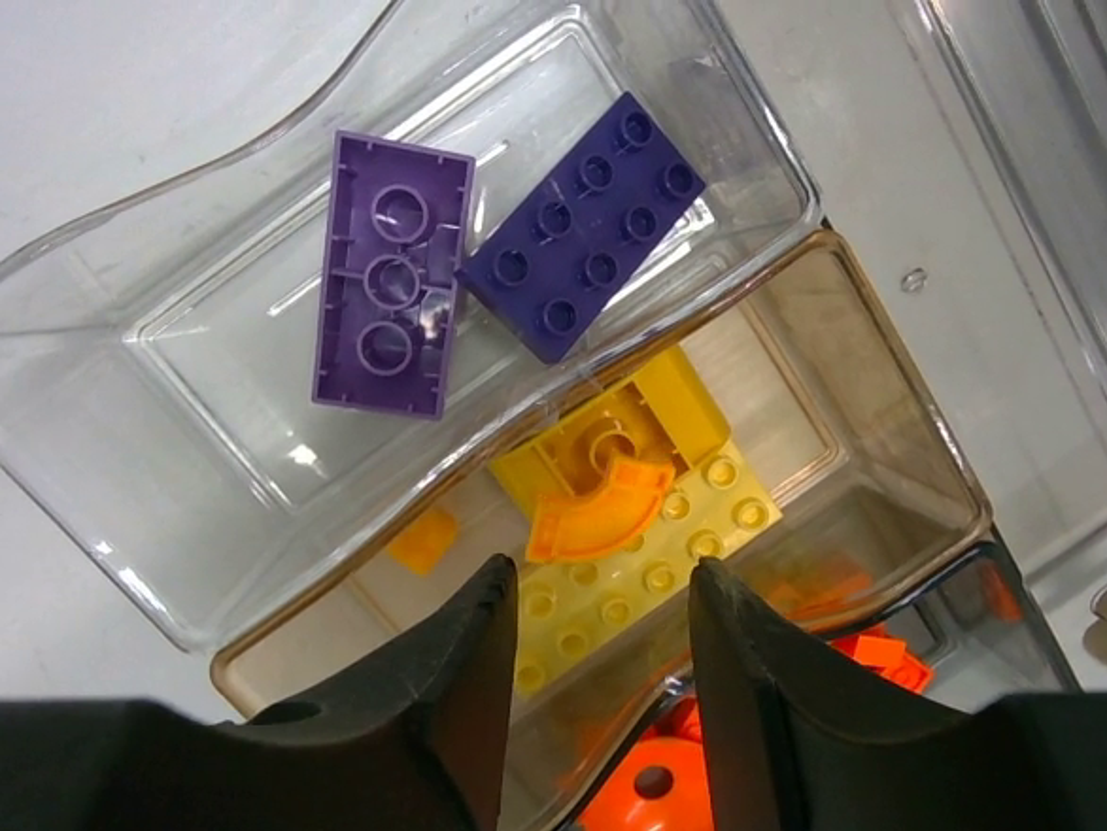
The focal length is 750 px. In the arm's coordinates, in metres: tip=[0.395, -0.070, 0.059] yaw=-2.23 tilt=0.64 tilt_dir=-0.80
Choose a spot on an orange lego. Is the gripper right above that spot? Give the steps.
Orange lego: at (418, 558)
Going straight down, the gripper lands at: (585, 507)
Error right in the picture ≈ -0.046 m
Error up in the picture ≈ -0.016 m
Picture right, in the arm's axes = (cos(yaw), sin(yaw)) = (cos(-2.23), sin(-2.23)) = (-0.612, -0.790)
Picture up, in the arm's axes = (-sin(yaw), cos(yaw)) = (0.790, -0.612)
Move = error right × picture right + error up × picture up = -0.046 × (-0.612, -0.790) + (-0.016) × (0.790, -0.612) = (0.016, 0.046) m
Goal = tip + move = (0.395, -0.070) + (0.016, 0.046) = (0.411, -0.024) m
Length of the move = √(0.016² + 0.046²) = 0.049 m
Lined up (within 0.02 m)? 0.049 ≥ 0.02, so no
